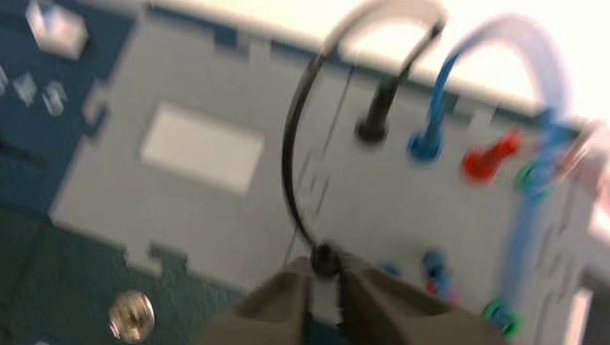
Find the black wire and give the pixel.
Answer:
(287, 156)

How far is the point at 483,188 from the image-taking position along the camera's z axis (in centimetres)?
16.9

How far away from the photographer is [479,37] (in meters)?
0.19

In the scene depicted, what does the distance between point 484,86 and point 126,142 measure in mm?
156

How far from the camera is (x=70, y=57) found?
188mm

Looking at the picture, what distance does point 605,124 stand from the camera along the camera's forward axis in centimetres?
18.2

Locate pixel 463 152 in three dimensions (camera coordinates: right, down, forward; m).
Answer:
(0.064, -0.008, 0.173)

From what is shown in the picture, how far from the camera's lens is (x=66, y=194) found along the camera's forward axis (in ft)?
0.57

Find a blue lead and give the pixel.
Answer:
[447, 65]

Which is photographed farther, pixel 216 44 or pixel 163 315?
pixel 216 44

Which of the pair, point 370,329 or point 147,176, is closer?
point 370,329

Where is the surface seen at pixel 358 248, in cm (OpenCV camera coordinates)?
(2.1, 3.0, 16.5)

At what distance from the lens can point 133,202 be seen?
17.2 centimetres

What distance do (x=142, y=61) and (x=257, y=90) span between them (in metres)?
0.05

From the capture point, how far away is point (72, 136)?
0.587 ft

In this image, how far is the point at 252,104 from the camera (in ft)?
0.59

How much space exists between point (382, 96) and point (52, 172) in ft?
0.46

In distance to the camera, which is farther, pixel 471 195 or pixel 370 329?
pixel 471 195

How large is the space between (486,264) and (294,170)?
84 mm

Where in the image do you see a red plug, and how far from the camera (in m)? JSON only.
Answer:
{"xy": [487, 160], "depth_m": 0.160}
